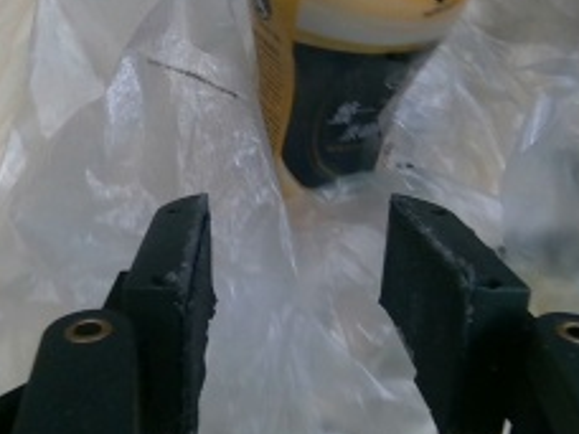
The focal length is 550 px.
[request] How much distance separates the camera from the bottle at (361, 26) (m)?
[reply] The bottle at (361, 26) appears at a camera distance of 0.131m.
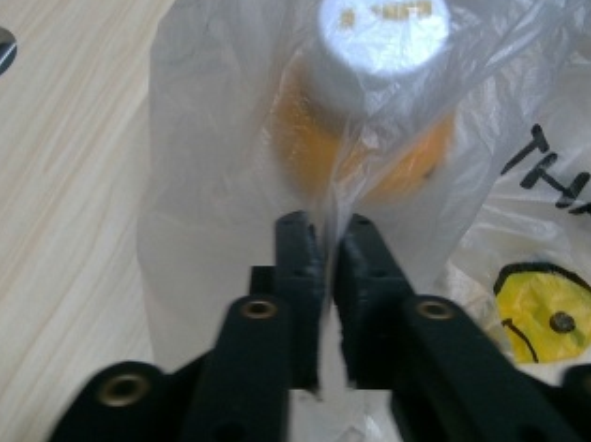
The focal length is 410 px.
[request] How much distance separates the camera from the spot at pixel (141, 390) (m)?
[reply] The spot at pixel (141, 390) appears at a camera distance of 0.056m.
